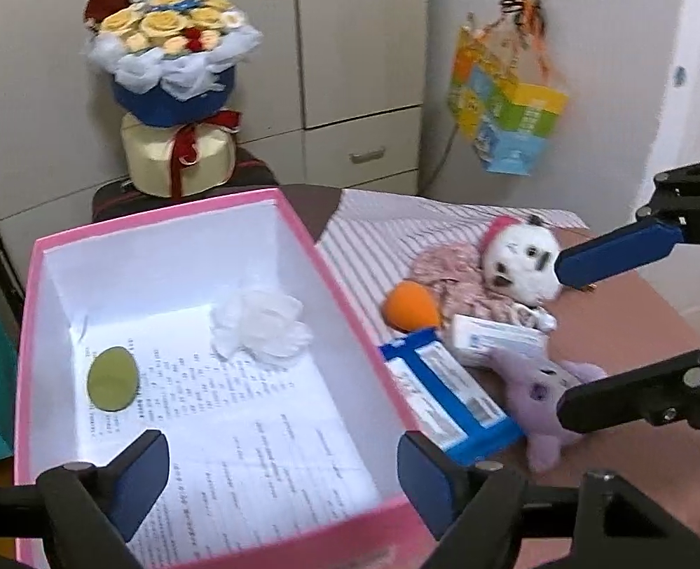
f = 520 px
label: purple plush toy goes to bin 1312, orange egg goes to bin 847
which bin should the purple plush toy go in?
bin 1312

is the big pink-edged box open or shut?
it's open at the top.

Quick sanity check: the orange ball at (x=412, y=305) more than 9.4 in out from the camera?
yes

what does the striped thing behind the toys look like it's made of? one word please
fabric

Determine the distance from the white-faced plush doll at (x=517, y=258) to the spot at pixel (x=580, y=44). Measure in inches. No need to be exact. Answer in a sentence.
I get 23 in.

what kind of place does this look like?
it looks like a room indoors with pale cabinets along the wall.

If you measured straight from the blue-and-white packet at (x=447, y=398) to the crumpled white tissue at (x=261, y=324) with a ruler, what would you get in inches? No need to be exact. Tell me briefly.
Close to 6 in.

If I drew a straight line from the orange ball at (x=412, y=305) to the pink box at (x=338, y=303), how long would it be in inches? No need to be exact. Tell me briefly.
Looks like 5 in.

